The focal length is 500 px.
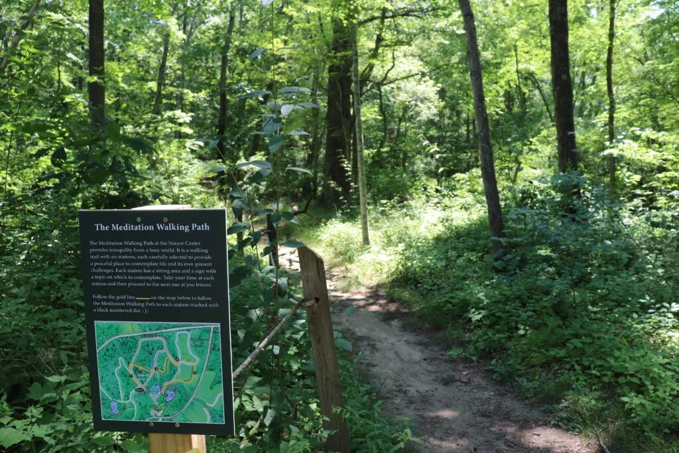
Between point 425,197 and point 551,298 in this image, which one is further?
point 425,197

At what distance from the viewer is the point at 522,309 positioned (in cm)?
668

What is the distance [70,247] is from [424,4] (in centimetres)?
1173

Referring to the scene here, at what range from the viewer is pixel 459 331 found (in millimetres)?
6922

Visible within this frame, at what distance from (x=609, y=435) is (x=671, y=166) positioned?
6.86 m

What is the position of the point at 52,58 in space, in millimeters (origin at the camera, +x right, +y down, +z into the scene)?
(-3103, -1815, 5418)

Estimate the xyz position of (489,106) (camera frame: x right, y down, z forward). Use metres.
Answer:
(5.61, -4.50, 18.78)

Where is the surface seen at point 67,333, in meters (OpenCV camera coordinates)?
(-2.08, 0.82, 3.83)

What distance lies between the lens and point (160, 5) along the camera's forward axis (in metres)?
12.4

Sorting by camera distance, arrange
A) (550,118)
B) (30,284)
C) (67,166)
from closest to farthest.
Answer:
(30,284), (67,166), (550,118)

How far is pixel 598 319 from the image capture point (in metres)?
6.02

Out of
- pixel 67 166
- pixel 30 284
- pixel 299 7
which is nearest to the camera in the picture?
pixel 30 284

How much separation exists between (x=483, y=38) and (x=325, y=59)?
8185 millimetres

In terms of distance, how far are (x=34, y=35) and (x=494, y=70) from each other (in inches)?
707

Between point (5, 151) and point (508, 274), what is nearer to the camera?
point (5, 151)

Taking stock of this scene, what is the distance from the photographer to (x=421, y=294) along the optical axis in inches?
333

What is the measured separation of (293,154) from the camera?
864 inches

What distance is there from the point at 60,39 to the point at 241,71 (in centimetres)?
1755

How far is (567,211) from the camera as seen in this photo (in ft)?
27.8

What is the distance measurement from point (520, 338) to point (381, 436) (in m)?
2.96

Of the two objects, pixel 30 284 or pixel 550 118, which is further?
pixel 550 118

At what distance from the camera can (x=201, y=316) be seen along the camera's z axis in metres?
2.01

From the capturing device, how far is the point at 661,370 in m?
4.66
